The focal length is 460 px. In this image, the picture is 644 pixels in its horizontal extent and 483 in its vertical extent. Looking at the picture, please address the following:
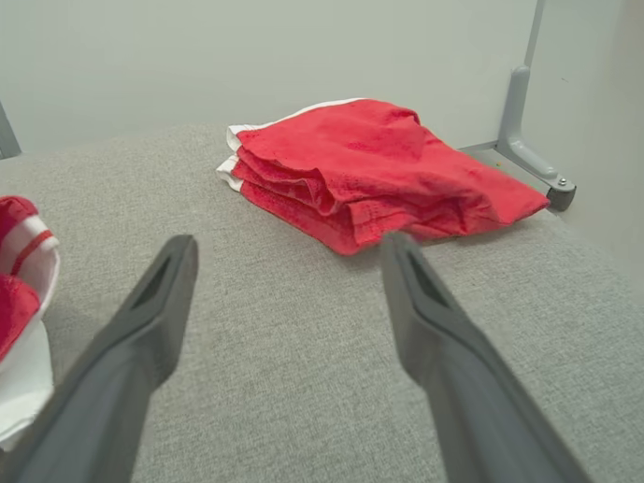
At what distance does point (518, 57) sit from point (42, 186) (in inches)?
35.72

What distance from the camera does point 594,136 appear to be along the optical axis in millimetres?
1590

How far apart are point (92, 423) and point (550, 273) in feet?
0.922

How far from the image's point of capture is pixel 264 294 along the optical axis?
26.1 centimetres

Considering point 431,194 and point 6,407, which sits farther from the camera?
point 431,194

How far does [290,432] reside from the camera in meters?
0.204

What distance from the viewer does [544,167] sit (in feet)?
3.257

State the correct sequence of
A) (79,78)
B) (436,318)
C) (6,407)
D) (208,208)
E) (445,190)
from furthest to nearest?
1. (79,78)
2. (208,208)
3. (445,190)
4. (6,407)
5. (436,318)

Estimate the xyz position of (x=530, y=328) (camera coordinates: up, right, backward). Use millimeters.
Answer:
(-45, 108, -255)

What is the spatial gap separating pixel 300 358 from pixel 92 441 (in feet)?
0.569

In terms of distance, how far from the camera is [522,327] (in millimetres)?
255

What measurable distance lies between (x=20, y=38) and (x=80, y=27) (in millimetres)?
87

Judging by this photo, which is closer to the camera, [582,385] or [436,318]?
[436,318]

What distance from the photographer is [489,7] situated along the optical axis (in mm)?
844

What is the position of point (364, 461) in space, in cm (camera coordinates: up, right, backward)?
(-9.0, 1.7, -19.8)

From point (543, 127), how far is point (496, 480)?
1.799 meters

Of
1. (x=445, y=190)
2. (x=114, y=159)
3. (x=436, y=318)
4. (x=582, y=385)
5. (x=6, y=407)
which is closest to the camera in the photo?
(x=436, y=318)

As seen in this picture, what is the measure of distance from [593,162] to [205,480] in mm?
1586

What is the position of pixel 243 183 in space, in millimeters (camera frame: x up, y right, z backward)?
(43, -58, -338)

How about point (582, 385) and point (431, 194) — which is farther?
point (431, 194)

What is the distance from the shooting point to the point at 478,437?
2.77 inches

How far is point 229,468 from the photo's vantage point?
0.191m

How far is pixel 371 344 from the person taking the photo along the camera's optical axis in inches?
9.43
